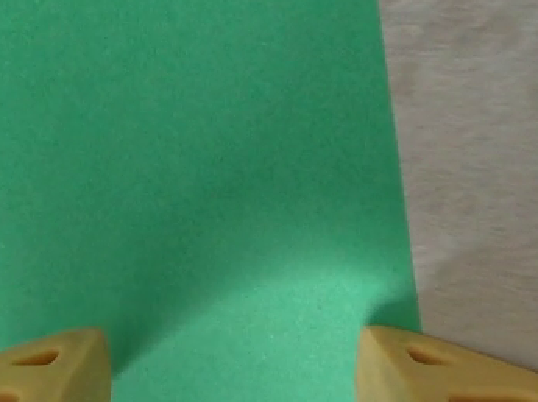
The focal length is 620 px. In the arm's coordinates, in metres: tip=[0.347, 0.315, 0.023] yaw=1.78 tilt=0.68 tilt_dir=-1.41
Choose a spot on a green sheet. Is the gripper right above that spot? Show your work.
Green sheet: at (64, 84)
Spot straight below the gripper: (267, 324)
Offset right in the picture ≈ -0.040 m
Offset up in the picture ≈ 0.033 m
Picture right, in the arm's axes = (cos(yaw), sin(yaw)) = (cos(1.78), sin(1.78)) = (-0.208, 0.978)
Picture up, in the arm's axes = (-sin(yaw), cos(yaw)) = (-0.978, -0.208)
Move = offset right × picture right + offset up × picture up = -0.040 × (-0.208, 0.978) + 0.033 × (-0.978, -0.208) = (-0.024, -0.046) m
New position = tip + move = (0.347, 0.315) + (-0.024, -0.046) = (0.323, 0.269) m
Length of the move = √((-0.024)² + (-0.046)²) = 0.052 m
Lined up (within 0.02 m)? 0.052 ≥ 0.02, so no
